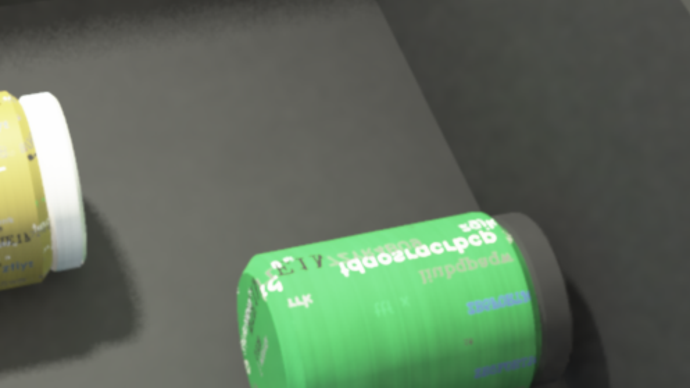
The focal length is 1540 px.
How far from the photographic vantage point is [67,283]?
2.308 ft

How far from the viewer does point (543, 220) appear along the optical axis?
2.271ft

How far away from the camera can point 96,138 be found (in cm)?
76.2

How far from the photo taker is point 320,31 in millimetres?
830

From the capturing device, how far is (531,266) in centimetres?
64.1

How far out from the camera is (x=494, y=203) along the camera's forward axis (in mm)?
742
